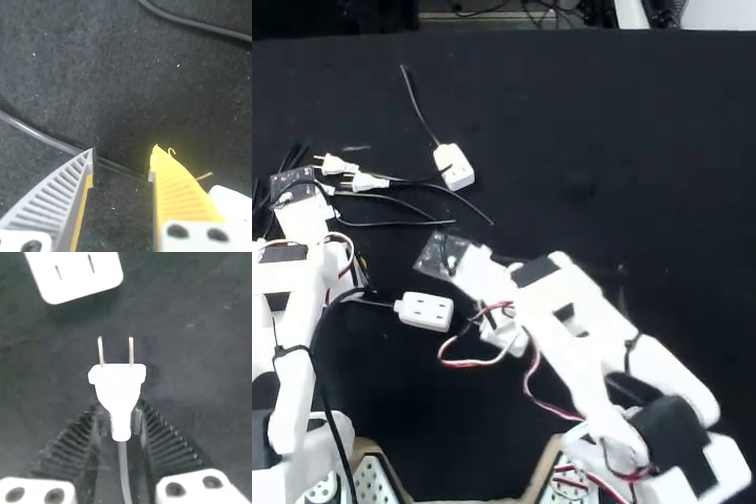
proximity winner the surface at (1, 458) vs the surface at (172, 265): surface at (172, 265)
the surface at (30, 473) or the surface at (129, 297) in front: surface at (30, 473)
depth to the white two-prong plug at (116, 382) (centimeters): 11.1
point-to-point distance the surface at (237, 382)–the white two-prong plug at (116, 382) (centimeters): 6.3
